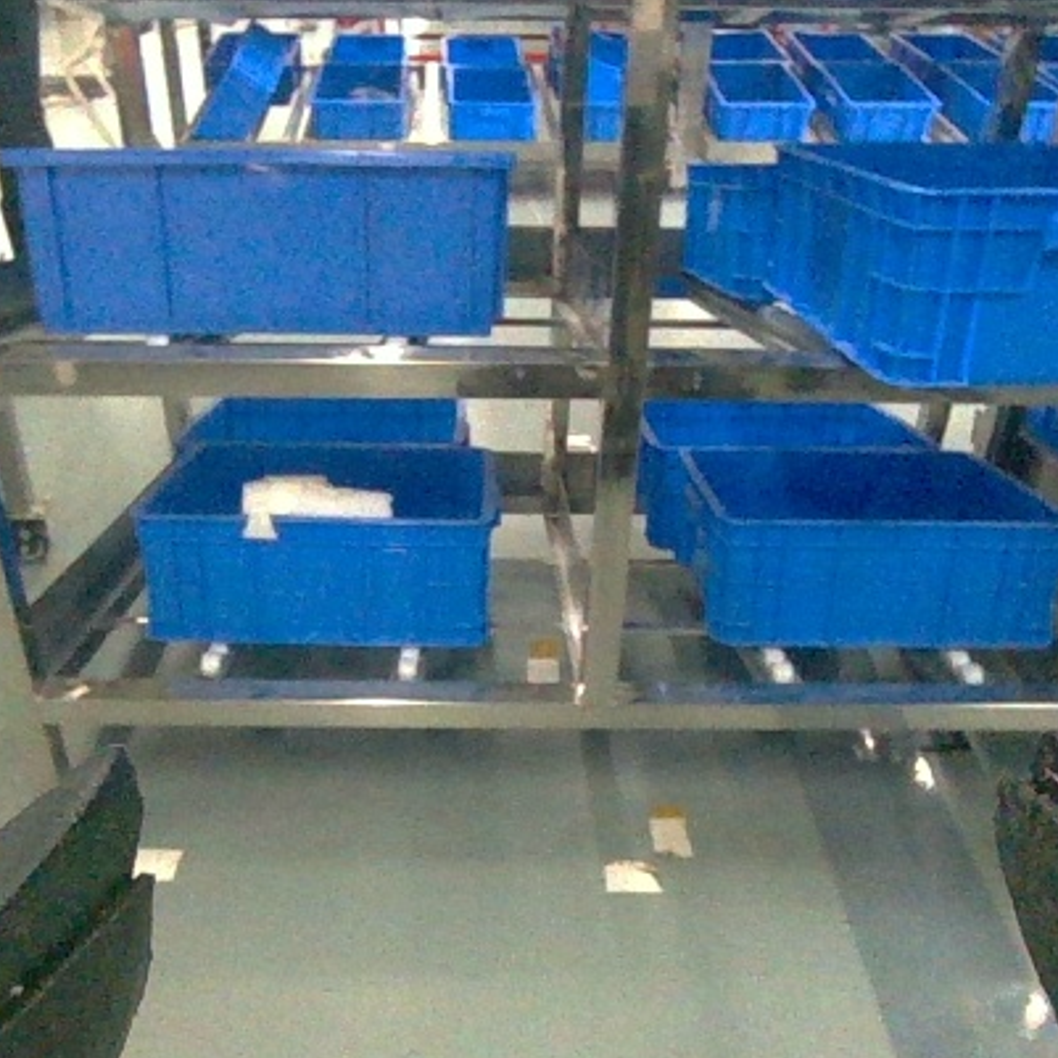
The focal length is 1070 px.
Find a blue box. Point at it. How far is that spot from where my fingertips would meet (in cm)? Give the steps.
Where the fingertips would meet: pixel (584, 762), depth ≈ 10.0 cm
Blue box: pixel (404, 579), depth ≈ 126.1 cm
Forward = object depth - fingertip depth = 126.1 - 10.0 = 116.1 cm
Right of the fingertips ≈ -11.1 cm
Down from the fingertips ≈ 4.6 cm
Distance = sqrt(forward^2 + right^2 + down^2) = sqrt(116.1^2 + (-11.1)^2 + 4.6^2) = 116.7 cm
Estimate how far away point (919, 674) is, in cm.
136.7
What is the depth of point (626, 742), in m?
1.55
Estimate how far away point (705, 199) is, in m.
1.51
